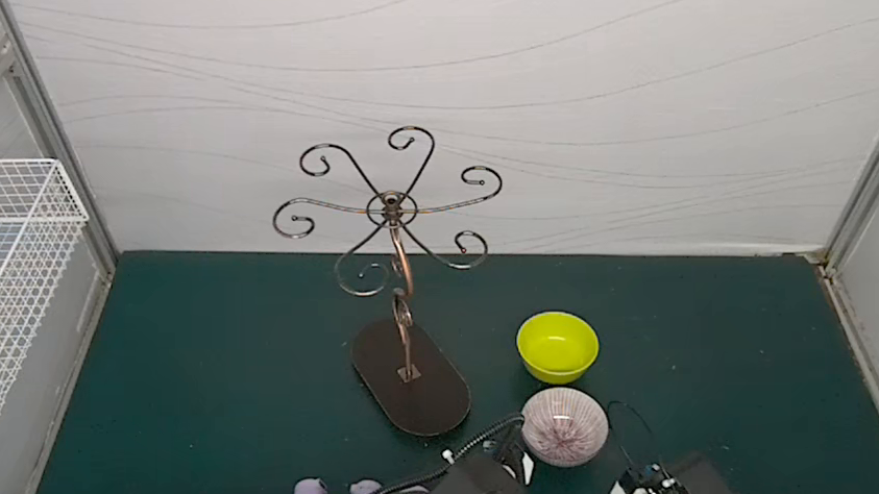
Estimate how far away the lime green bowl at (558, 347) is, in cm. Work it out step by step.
Edges: (518, 347), (597, 347)
True span ≈ 11.4 cm
Apparent span = 597 - 518 = 79 px
Focal length ≈ 760 px
Depth = focal length · true span / apparent span = 760 · 11.4 / 79 = 109.7 cm
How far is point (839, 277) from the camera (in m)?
1.279
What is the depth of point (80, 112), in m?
1.048
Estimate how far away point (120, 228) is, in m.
1.218
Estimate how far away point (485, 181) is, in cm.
86.1
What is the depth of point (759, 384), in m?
1.110
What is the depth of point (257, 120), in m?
1.061
